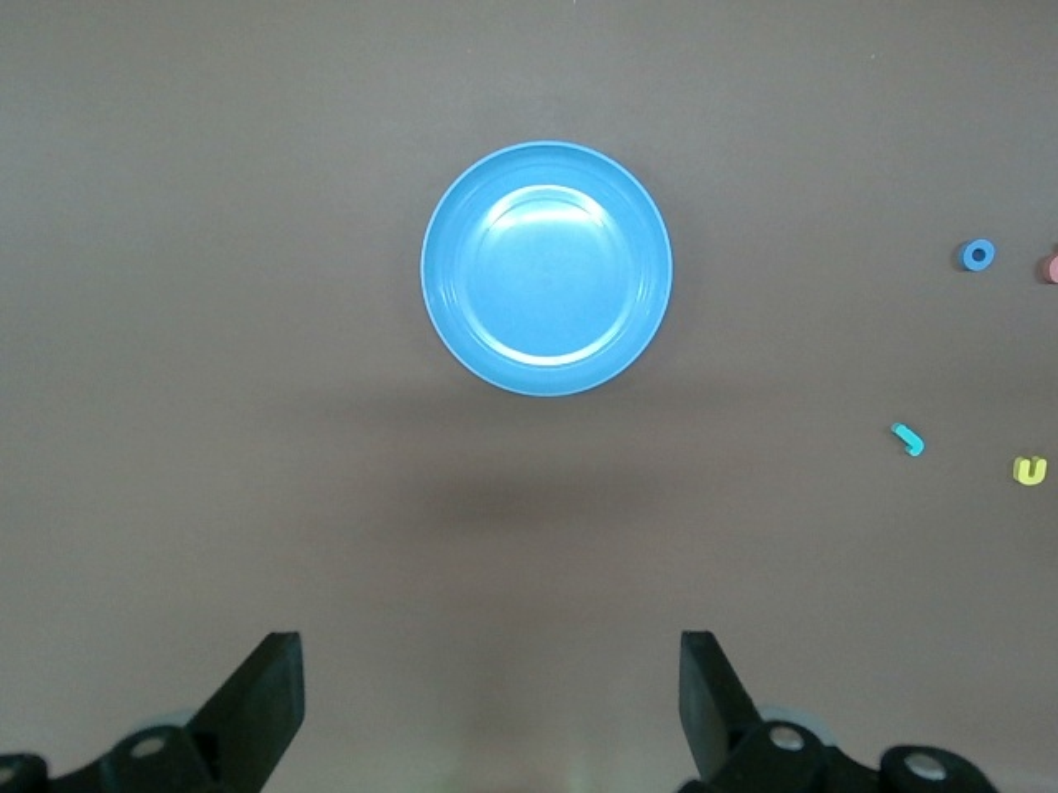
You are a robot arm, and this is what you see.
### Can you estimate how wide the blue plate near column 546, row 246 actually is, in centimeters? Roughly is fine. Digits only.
20

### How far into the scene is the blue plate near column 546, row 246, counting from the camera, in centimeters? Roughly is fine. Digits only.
52

